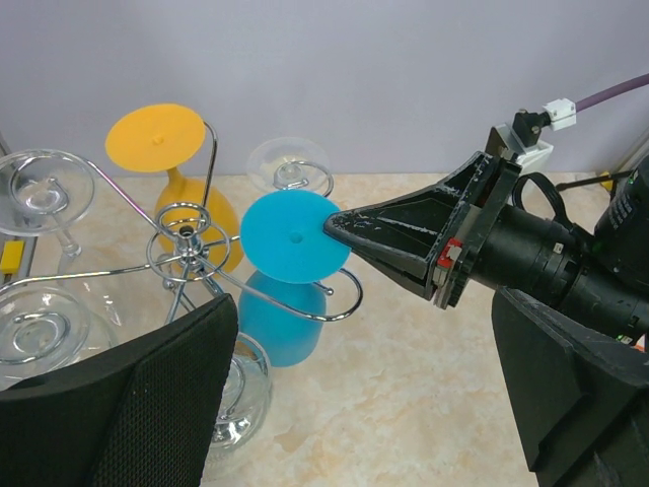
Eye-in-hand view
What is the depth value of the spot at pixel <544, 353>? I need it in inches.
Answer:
4.1
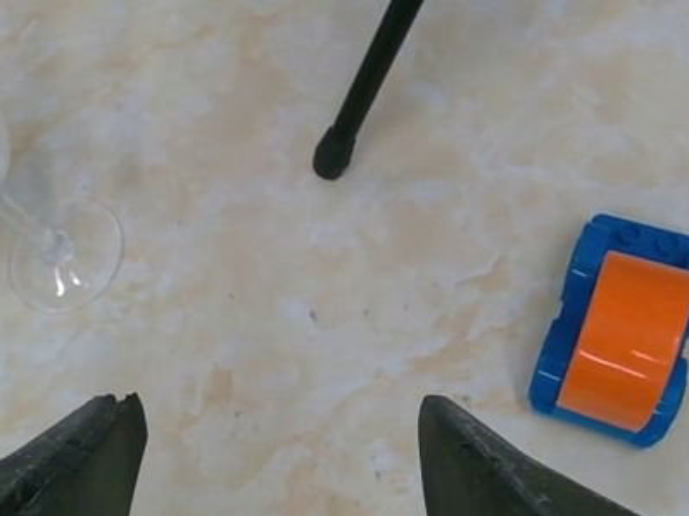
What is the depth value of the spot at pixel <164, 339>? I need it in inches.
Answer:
14.8
